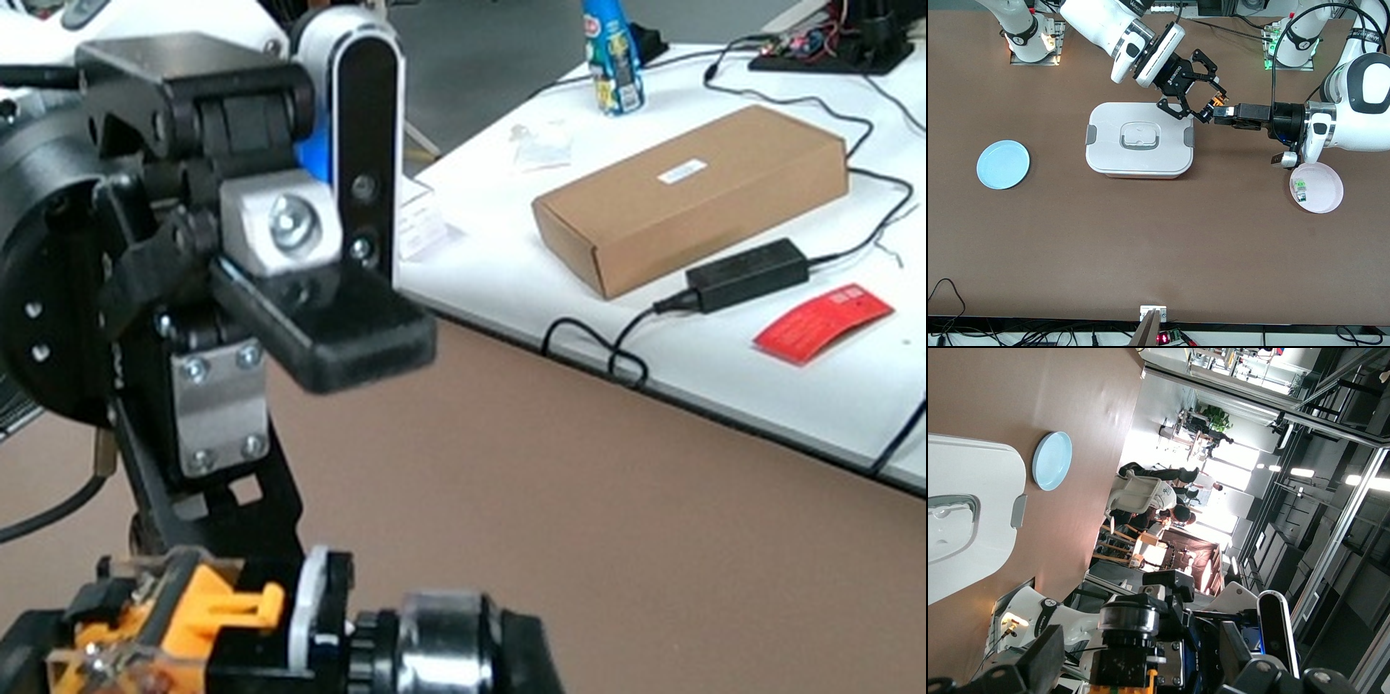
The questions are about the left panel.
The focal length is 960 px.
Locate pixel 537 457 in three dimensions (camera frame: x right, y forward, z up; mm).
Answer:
(65, 889, -99)

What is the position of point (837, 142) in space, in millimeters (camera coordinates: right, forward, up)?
(401, 1079, 222)

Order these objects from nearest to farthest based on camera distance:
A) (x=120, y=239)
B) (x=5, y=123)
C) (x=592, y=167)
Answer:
(x=120, y=239) → (x=5, y=123) → (x=592, y=167)

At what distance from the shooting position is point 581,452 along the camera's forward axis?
0.876 metres

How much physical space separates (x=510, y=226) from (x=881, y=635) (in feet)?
2.386

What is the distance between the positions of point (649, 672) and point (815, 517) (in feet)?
0.592

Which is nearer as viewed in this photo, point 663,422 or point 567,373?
point 663,422

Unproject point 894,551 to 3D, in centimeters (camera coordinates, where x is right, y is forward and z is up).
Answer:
(29.7, 70.7, -14.1)

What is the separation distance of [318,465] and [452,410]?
0.479 feet

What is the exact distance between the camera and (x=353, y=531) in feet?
2.868

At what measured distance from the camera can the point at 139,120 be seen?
0.674 feet

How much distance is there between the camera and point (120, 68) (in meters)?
0.209

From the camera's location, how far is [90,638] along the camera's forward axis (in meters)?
0.137

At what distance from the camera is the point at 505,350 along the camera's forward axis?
1.039 meters

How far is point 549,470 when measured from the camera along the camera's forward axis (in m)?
0.869

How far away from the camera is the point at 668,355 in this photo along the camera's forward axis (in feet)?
3.129

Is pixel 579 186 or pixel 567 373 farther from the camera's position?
pixel 579 186

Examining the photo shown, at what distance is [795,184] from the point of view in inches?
42.48

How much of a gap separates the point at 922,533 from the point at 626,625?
21.4 centimetres

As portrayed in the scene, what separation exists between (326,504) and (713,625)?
37.4cm

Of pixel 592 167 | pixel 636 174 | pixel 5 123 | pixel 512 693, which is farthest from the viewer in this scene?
pixel 592 167

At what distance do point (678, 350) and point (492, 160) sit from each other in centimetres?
59.4
